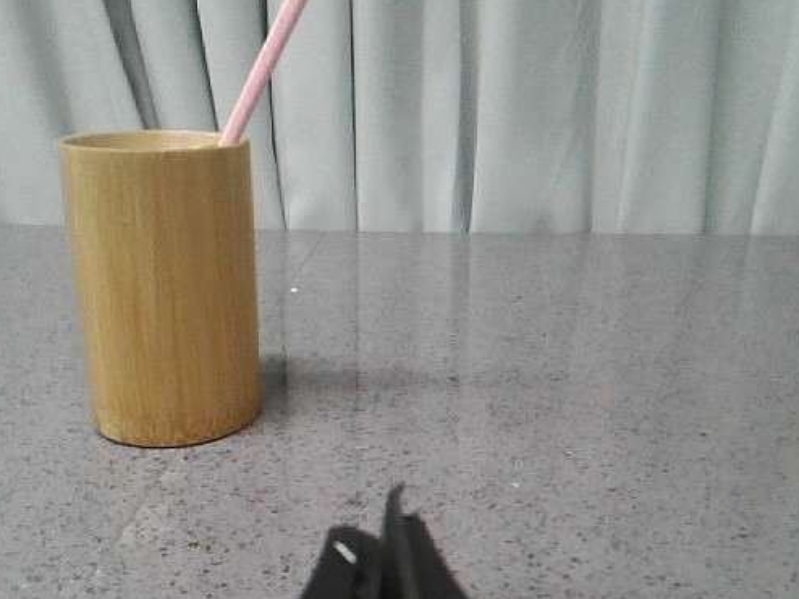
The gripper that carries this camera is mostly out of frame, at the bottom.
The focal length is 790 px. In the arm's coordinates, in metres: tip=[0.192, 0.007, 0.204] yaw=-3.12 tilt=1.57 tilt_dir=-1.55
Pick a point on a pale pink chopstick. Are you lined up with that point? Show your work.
Pale pink chopstick: pixel (261, 68)
Spot straight below the gripper: below the picture
Gap right in the picture ≈ -0.044 m
Gap up in the picture ≈ 0.253 m
Picture right, in the arm's axes = (cos(yaw), sin(yaw)) = (cos(-3.12), sin(-3.12)) = (-1.000, -0.022)
Picture up, in the arm's axes = (-sin(yaw), cos(yaw)) = (0.022, -1.000)
Move = gap right × picture right + gap up × picture up = -0.044 × (-1.000, -0.022) + 0.253 × (0.022, -1.000) = (0.050, -0.252) m
New position = tip + move = (0.192, 0.007) + (0.050, -0.252) = (0.242, -0.245) m
Length of the move = √(0.050² + (-0.252)²) = 0.257 m
Lined up (within 0.02 m)? 0.257 ≥ 0.02, so no
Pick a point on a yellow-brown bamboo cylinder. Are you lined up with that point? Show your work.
Yellow-brown bamboo cylinder: pixel (160, 285)
Spot straight below the gripper: below the picture
Gap right in the picture ≈ -0.089 m
Gap up in the picture ≈ 0.223 m
Picture right, in the arm's axes = (cos(yaw), sin(yaw)) = (cos(-3.12), sin(-3.12)) = (-1.000, -0.022)
Picture up, in the arm's axes = (-sin(yaw), cos(yaw)) = (0.022, -1.000)
Move = gap right × picture right + gap up × picture up = -0.089 × (-1.000, -0.022) + 0.223 × (0.022, -1.000) = (0.094, -0.221) m
New position = tip + move = (0.192, 0.007) + (0.094, -0.221) = (0.286, -0.214) m
Length of the move = √(0.094² + (-0.221)²) = 0.240 m
Lined up (within 0.02 m)? 0.240 ≥ 0.02, so no
